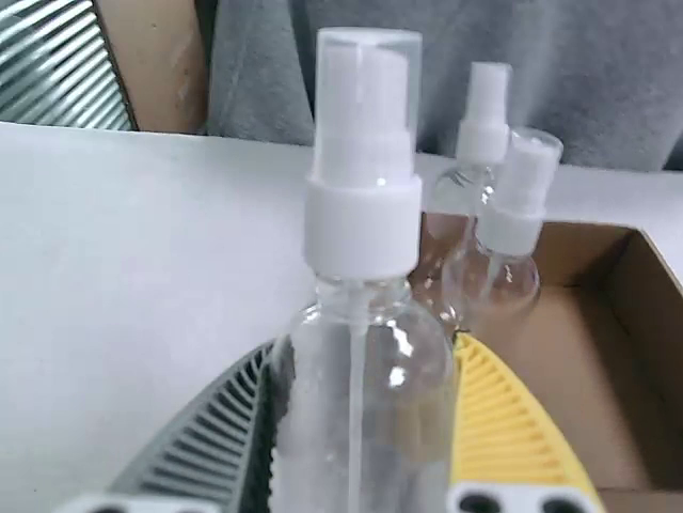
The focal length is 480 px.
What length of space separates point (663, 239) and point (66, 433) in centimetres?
43.5

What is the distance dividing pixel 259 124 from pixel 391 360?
1.400ft

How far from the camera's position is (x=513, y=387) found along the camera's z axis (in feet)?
0.320

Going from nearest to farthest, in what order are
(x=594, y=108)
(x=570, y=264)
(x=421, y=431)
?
1. (x=421, y=431)
2. (x=570, y=264)
3. (x=594, y=108)

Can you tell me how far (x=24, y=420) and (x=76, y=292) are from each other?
0.287 ft

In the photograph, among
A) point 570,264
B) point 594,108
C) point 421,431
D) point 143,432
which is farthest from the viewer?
point 594,108

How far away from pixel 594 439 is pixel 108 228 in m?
0.338

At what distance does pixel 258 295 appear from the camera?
30.5 centimetres

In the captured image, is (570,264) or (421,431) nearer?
(421,431)

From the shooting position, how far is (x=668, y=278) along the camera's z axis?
0.277 metres

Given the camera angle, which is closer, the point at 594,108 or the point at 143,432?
the point at 143,432

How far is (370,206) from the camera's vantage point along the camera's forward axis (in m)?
0.085

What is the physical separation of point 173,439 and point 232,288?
228 millimetres

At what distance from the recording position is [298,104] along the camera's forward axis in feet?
1.530

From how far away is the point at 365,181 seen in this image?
85 mm

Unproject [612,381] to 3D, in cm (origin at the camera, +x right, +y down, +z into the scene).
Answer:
(15.7, 7.1, 28.4)

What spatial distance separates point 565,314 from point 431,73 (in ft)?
0.791

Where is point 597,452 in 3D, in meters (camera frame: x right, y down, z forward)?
(0.132, 0.100, 0.251)

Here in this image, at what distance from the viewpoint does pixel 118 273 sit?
12.49 inches

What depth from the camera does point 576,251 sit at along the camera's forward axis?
1.063ft

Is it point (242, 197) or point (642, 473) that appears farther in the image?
point (242, 197)

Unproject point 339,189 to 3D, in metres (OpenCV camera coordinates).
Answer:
(-0.001, -0.012, 0.085)

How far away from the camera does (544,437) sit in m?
0.084
